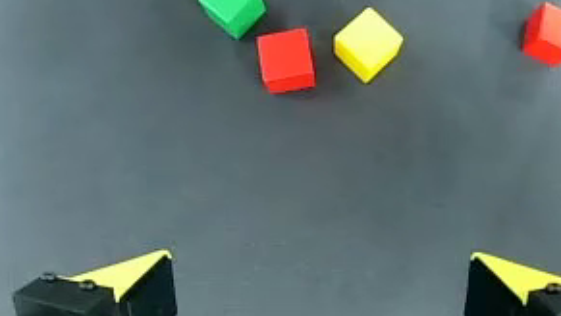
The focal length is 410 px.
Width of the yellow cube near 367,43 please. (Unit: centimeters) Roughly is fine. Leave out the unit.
4

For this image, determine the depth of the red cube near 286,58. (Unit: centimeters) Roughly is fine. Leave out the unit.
24

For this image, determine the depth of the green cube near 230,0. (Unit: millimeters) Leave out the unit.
250

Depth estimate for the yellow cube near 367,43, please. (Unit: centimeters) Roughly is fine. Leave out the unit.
24

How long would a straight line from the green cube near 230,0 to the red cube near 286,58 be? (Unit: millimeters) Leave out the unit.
55

